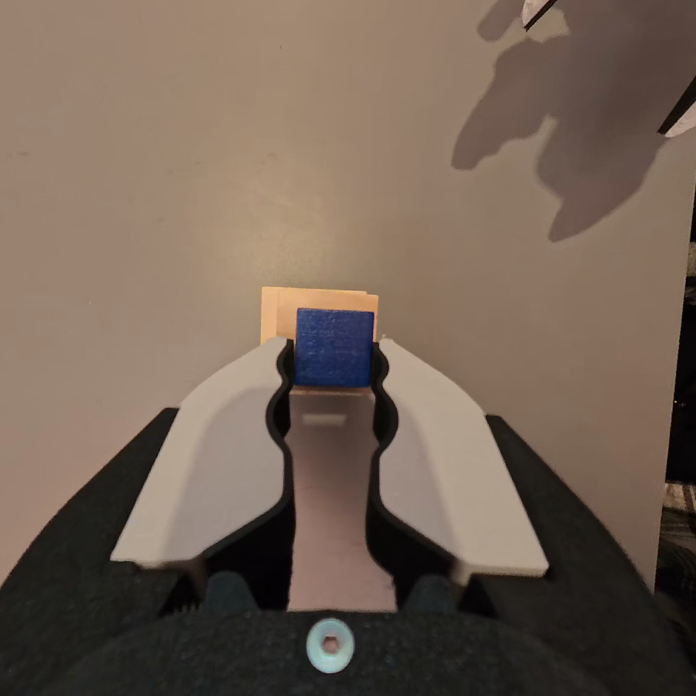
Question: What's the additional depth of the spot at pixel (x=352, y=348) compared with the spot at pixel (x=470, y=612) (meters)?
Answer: 0.066 metres.

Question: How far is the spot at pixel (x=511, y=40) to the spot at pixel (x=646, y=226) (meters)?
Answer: 0.144 metres.

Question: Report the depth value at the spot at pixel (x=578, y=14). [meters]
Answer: 0.262 metres.

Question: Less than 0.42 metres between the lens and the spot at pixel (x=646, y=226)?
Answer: Yes.

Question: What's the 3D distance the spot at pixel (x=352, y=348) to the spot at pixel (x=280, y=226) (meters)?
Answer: 0.137 metres.

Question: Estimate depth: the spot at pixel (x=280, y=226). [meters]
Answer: 0.238 metres.

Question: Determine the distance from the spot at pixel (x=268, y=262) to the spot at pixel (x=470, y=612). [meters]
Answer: 0.209 metres.

